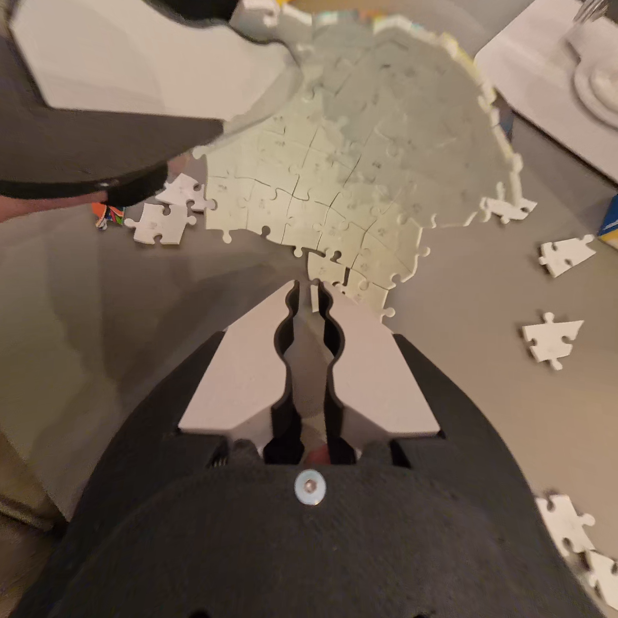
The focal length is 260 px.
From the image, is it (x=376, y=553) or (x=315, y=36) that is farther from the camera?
(x=315, y=36)

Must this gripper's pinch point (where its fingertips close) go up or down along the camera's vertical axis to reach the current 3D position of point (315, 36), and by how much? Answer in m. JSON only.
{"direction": "up", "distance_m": 0.080}

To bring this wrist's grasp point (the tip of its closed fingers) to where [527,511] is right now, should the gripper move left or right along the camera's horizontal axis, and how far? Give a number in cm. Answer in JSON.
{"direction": "right", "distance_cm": 4.2}

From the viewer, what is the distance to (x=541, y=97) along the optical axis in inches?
8.61

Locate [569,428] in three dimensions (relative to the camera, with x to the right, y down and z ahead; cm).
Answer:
(15.6, 7.2, 15.6)

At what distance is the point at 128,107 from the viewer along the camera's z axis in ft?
0.20

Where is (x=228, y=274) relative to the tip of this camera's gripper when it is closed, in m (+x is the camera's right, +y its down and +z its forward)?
(-0.051, -0.007, 0.010)

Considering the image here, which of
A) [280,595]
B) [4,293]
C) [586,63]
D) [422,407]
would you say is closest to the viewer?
[280,595]

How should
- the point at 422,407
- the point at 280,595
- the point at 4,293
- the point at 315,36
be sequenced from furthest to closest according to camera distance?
the point at 4,293
the point at 315,36
the point at 422,407
the point at 280,595

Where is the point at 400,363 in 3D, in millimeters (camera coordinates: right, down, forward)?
(29, 17, 83)

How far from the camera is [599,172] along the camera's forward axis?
208 millimetres

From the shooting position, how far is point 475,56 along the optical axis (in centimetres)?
22.5

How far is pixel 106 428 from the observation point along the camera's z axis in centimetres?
13.6

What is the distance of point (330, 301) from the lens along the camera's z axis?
116 mm

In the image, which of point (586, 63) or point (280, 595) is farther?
point (586, 63)

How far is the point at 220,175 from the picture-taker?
13.1 cm

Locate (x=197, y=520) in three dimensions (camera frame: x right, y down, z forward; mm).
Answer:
(-19, 37, 45)

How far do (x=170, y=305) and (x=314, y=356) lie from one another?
9.1 centimetres

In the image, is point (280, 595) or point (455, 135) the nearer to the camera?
point (280, 595)

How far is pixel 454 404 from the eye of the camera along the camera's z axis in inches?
2.77

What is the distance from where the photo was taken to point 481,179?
0.344 ft

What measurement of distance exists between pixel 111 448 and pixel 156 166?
0.232 ft

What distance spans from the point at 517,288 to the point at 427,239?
0.227ft

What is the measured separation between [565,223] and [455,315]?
0.12m

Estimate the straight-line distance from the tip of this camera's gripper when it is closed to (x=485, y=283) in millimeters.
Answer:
122

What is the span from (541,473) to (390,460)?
15.9cm

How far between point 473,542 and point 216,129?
11.3 cm
